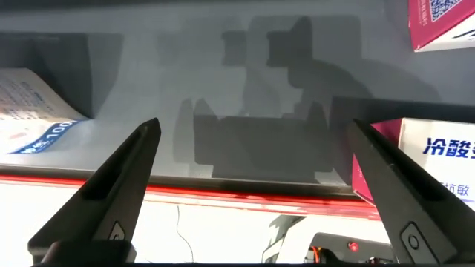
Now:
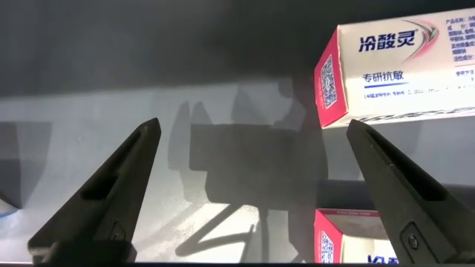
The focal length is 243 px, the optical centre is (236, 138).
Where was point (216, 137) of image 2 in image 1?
[297, 55]
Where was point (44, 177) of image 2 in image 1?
[115, 89]
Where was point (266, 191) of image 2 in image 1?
[347, 113]
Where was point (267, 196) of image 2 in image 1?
[348, 117]
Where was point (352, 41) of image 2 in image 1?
out of view
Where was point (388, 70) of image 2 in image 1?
out of view
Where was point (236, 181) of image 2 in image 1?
[316, 100]
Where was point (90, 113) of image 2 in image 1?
[163, 26]
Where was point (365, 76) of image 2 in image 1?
out of view
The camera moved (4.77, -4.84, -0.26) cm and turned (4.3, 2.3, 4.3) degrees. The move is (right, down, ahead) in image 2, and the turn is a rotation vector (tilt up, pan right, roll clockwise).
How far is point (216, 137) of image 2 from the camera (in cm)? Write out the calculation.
In image 1: (297, 55)
Lens distortion: small
Without the rotation = (297, 55) rotated by (-4.3, -2.3, -4.3) degrees = (280, 72)
Parallax in y = 72 − 137 = -65 px
Pixels from centre = 72 − 138 = -66 px
Depth = (focal length × move down − pixels from centre × move ahead) ÷ parallax = (243 × (-4.84) − (-66) × (-0.26)) ÷ (-65) = (-1176.12 − 17.16) ÷ (-65) = -1193.28 ÷ (-65) = 18.4 cm
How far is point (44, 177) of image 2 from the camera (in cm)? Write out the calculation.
In image 1: (115, 89)
Lens distortion: small
Without the rotation = (115, 89) rotated by (-4.3, -2.3, -4.3) degrees = (101, 116)
Parallax in y = 116 − 177 = -61 px
Pixels from centre = 116 − 138 = -22 px
Depth = (focal length × move down − pixels from centre × move ahead) ÷ parallax = (243 × (-4.84) − (-22) × (-0.26)) ÷ (-61) = (-1176.12 − 5.72) ÷ (-61) = -1181.84 ÷ (-61) = 19.4 cm
